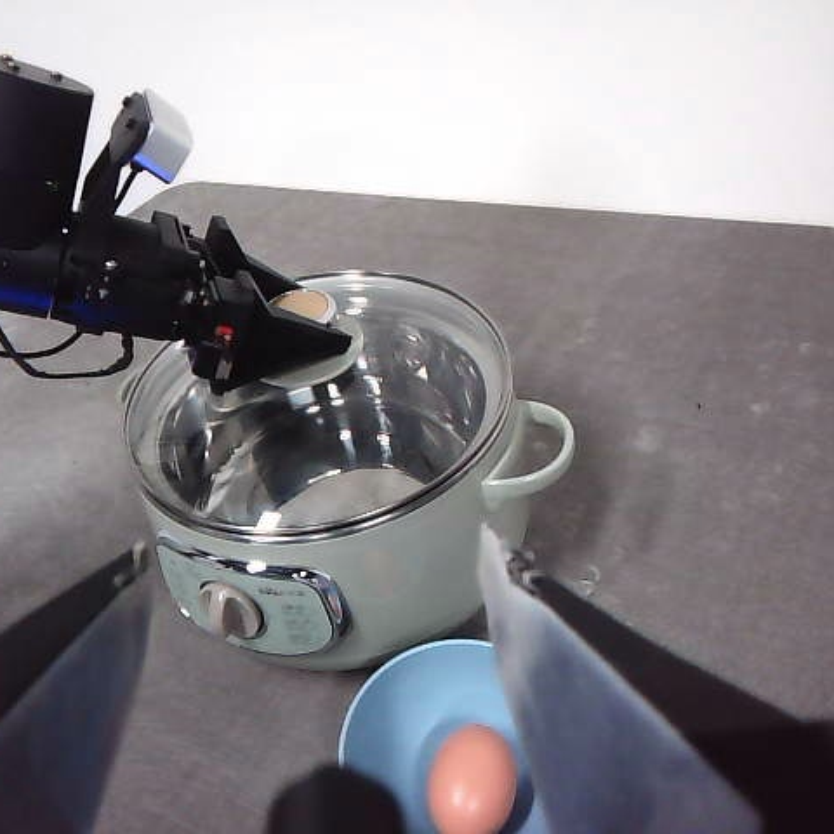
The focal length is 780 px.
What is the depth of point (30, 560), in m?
0.60
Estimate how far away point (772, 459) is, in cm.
52.9
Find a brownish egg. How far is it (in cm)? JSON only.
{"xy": [469, 775], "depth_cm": 37.6}
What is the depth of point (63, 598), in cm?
10.7
